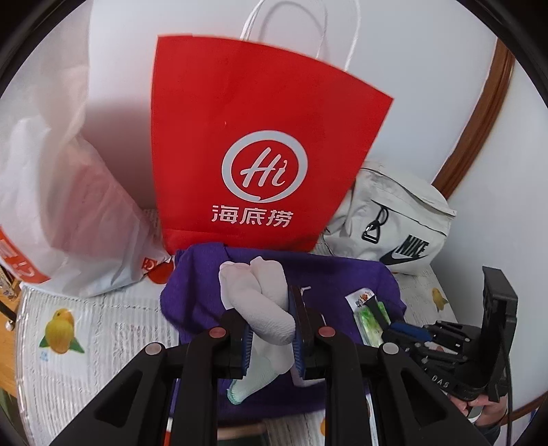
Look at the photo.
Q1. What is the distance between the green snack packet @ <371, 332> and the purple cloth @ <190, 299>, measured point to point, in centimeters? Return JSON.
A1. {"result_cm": 25.2}

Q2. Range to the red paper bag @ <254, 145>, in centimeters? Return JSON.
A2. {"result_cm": 17.7}

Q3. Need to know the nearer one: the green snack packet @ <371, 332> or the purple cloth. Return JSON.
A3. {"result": "purple cloth"}

